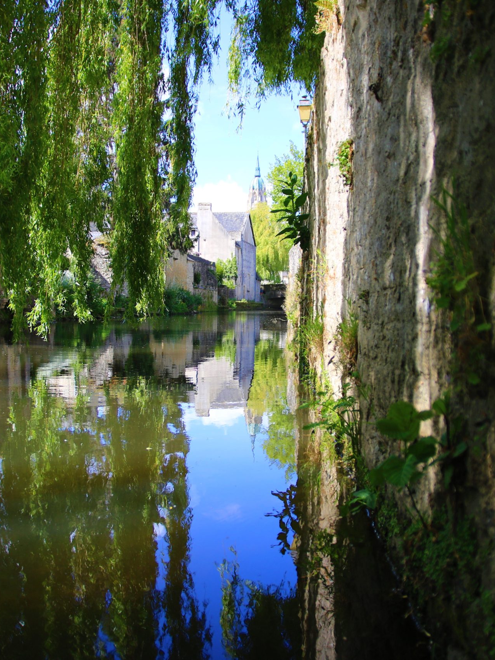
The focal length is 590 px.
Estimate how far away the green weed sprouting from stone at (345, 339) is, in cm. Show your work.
Opposite edges: (350, 314), (349, 371)
Physical size ≈ 39.3 cm
Size in the image = sqrt((350 - 349)^2 + (371 - 314)^2) = 57 px
Depth = focal length * physical size / size in the image = 590 * 39.3 / 57 = 406.8 cm
